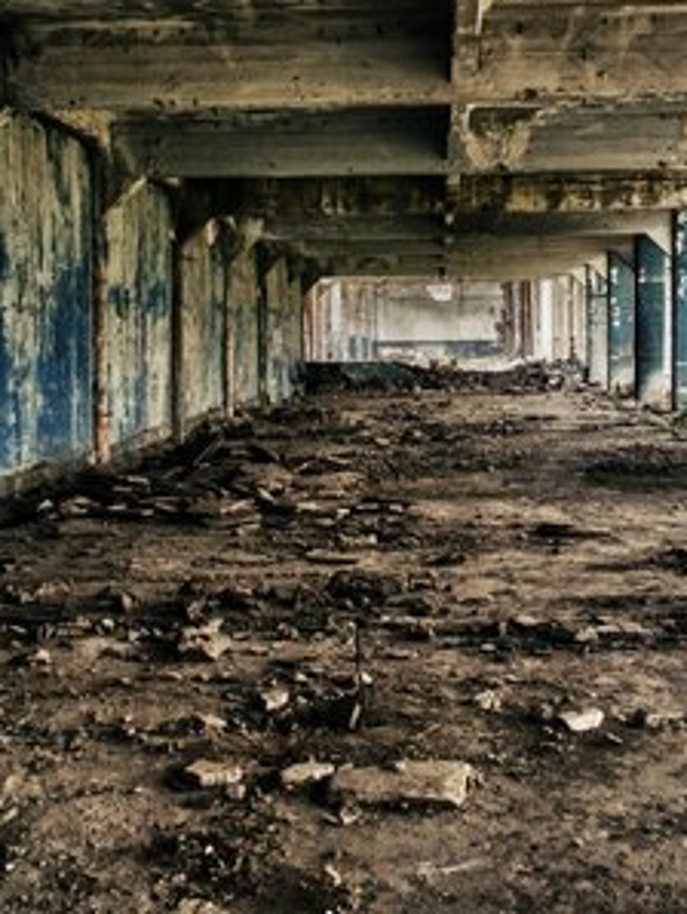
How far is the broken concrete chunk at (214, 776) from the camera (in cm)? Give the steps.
Edges: (181, 772), (245, 779)
True span ≈ 19.3 cm
Span in pixels = √((245 - 181)² + (779 - 772)²) = 64 px
Focal length ≈ 1300 px
Distance from the camera = focal length × true span / span in pixels = 1300 × 19.3 / 64 = 392.0 cm
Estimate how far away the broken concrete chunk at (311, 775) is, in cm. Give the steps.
Edges: (280, 781), (337, 767)
True span ≈ 17.9 cm
Span in pixels = √((337 - 280)² + (781 - 767)²) = 59 px
Distance from the camera = focal length × true span / span in pixels = 1300 × 17.9 / 59 = 394.4 cm
